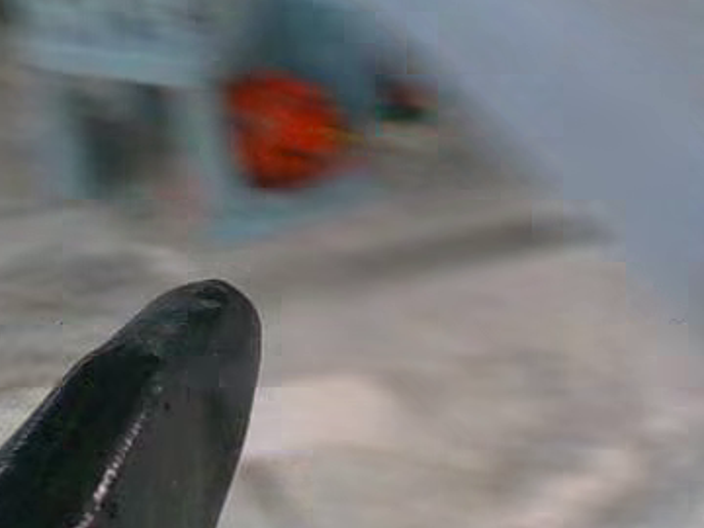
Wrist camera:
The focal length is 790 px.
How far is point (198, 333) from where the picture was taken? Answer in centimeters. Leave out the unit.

8.4

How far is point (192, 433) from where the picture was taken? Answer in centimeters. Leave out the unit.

8.0

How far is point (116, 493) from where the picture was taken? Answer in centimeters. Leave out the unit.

6.5

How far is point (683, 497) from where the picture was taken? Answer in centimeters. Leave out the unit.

90.2

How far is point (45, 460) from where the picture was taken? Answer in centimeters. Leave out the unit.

6.5

